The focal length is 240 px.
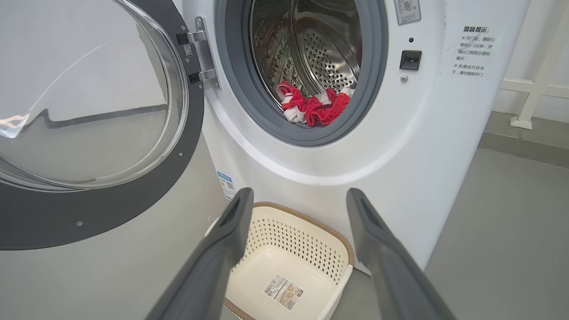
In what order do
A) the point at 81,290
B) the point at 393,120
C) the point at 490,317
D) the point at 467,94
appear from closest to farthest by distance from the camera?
the point at 467,94, the point at 393,120, the point at 490,317, the point at 81,290

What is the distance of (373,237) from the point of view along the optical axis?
0.08 meters

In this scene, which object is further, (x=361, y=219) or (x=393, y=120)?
(x=393, y=120)

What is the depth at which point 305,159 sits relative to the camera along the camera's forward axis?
492 mm

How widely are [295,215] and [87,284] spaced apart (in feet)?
1.96

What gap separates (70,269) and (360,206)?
0.92 meters

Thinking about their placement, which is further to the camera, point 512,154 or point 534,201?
point 512,154

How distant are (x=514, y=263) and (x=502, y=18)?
611 mm

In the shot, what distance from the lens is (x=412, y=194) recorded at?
35.1 centimetres

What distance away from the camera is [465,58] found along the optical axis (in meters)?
0.24

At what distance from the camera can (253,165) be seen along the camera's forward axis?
1.933ft

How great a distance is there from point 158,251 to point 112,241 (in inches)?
7.23

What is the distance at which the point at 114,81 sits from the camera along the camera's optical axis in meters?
0.43

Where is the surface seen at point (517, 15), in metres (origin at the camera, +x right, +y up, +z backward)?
(0.211, 0.132, -0.204)

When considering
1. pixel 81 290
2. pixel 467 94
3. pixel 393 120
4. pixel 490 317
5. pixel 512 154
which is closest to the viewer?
pixel 467 94

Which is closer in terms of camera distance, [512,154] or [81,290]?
[81,290]

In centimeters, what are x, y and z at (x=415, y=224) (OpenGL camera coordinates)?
(21.4, -10.6, -37.1)

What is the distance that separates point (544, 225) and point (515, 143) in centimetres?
40.9

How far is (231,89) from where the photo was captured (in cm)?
54.0

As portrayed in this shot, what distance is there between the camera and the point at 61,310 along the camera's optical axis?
550mm

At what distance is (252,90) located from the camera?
0.55 metres

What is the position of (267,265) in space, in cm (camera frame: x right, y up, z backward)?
(-4.7, -27.6, -59.8)

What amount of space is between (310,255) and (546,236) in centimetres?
64.7
